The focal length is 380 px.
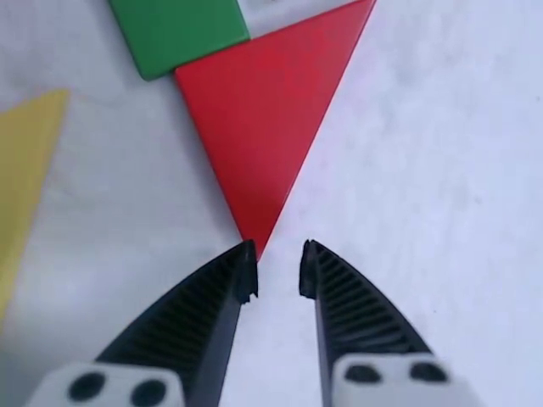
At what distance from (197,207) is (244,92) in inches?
1.60

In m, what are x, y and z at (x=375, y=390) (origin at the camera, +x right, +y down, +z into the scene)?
(0.018, 0.035, 0.072)

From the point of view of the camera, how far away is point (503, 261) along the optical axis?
146 mm

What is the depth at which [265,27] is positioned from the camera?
122 mm

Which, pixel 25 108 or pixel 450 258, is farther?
pixel 450 258

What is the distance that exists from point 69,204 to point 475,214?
0.141 m

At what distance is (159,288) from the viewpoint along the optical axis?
13.2cm

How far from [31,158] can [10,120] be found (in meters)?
0.013

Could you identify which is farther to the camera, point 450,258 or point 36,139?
point 450,258

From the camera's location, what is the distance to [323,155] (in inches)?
5.17

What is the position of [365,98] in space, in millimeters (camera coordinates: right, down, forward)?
(29, -36, 130)

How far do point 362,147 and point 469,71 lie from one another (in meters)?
0.045

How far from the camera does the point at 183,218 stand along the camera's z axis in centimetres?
12.9

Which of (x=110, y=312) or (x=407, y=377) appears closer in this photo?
(x=407, y=377)

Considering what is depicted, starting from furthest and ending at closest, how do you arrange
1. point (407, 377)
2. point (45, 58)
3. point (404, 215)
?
point (404, 215) > point (45, 58) > point (407, 377)

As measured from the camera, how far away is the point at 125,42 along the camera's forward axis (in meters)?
0.117

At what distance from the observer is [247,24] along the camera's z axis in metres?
0.121

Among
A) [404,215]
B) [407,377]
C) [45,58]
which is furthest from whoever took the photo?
[404,215]

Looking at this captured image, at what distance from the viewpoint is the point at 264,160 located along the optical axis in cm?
12.5

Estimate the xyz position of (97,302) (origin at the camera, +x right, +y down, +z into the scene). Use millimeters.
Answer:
(-62, 33, 130)

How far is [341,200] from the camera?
13.5 centimetres

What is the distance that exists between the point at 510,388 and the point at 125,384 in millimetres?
157

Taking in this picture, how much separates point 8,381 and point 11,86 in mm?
99
